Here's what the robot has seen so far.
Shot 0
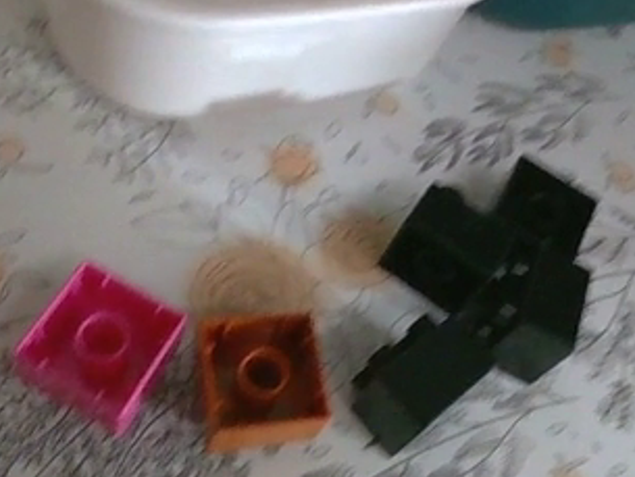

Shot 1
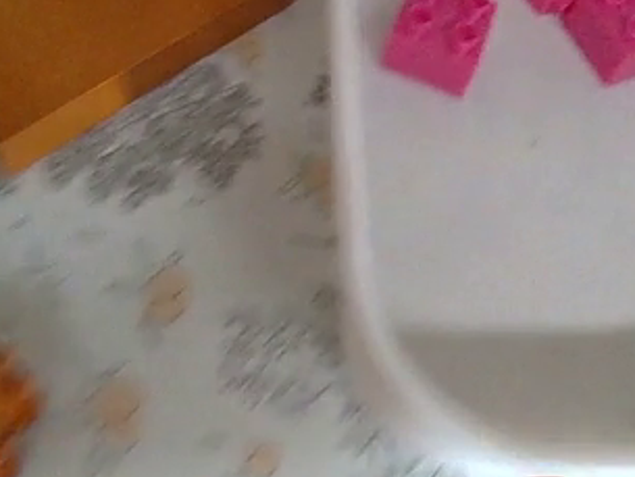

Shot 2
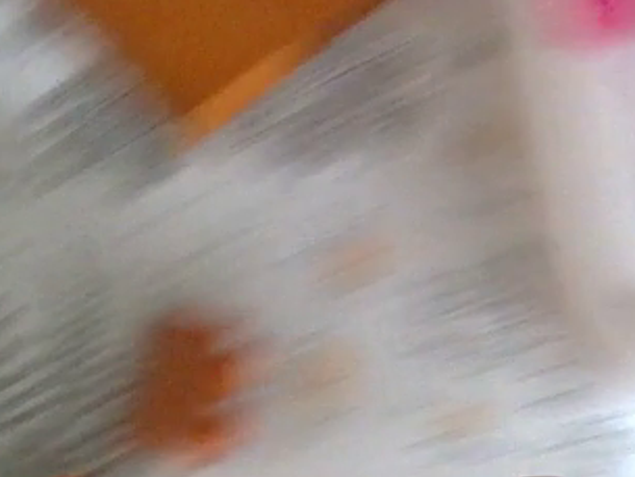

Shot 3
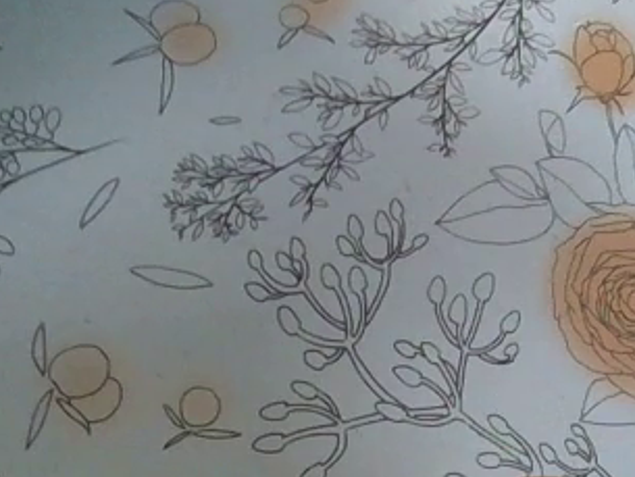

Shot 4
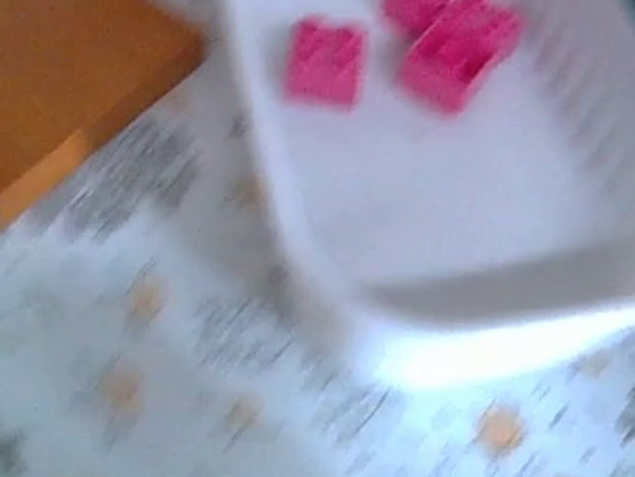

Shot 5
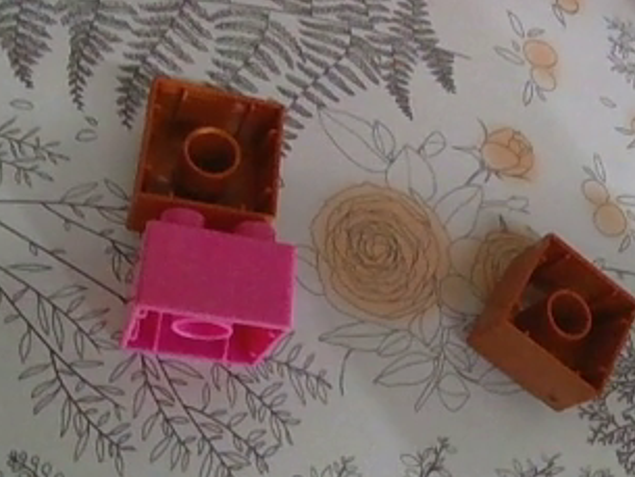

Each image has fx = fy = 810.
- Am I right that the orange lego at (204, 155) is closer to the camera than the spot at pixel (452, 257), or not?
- yes
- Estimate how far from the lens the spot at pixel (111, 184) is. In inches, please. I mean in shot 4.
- about 12.7 inches
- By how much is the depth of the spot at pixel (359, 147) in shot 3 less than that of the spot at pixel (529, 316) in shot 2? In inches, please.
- 3.0 inches
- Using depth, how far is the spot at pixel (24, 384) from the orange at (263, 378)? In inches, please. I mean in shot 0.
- about 2.5 inches
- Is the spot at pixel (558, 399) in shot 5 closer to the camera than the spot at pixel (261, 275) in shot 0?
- yes
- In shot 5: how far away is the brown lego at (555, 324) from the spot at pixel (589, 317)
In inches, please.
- about 0.8 inches
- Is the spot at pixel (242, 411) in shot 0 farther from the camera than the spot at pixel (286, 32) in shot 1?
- no
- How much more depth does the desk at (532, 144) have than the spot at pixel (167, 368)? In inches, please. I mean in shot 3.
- about 1.2 inches
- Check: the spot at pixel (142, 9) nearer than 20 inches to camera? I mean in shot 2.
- yes
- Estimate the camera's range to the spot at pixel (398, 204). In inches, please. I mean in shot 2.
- about 9.8 inches
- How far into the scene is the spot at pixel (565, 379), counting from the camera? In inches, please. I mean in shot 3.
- about 6.0 inches
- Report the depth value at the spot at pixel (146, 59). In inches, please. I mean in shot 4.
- about 13.2 inches
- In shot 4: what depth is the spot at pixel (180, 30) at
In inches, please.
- about 13.6 inches
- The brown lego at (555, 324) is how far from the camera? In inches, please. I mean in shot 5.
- about 7.7 inches
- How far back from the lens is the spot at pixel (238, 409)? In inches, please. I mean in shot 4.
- about 10.9 inches
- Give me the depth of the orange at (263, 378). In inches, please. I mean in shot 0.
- about 8.8 inches
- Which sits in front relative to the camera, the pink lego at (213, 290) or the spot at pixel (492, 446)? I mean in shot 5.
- the pink lego at (213, 290)
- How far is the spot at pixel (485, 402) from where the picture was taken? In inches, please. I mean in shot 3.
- about 5.8 inches
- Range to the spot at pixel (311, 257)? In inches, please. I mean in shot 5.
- about 8.3 inches
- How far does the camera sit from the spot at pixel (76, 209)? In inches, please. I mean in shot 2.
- about 9.3 inches
